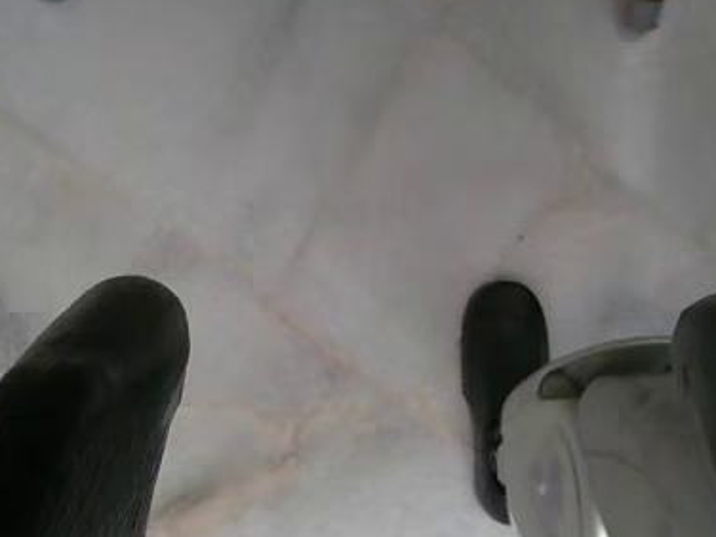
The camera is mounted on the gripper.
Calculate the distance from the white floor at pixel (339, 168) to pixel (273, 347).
14.9 cm
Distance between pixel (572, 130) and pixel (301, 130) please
21.0 cm
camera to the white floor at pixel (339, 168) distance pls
60.5 cm
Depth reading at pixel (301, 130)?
60.4 cm
